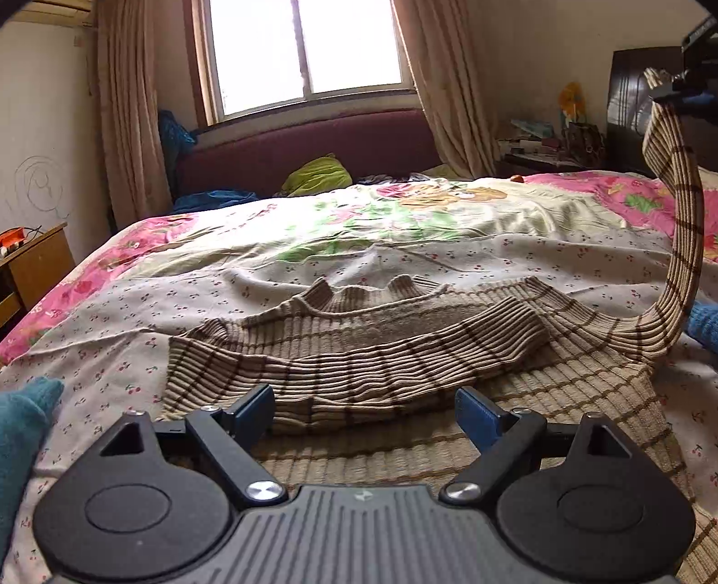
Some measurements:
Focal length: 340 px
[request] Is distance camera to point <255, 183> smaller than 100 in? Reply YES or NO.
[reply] YES.
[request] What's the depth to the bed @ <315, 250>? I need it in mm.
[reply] 523 mm.
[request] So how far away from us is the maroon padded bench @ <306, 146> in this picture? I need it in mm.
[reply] 1935 mm.
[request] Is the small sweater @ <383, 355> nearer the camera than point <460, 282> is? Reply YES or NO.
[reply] YES.
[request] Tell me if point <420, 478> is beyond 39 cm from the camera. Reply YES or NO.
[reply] NO.
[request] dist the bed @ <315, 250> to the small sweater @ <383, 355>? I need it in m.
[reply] 0.286 m.
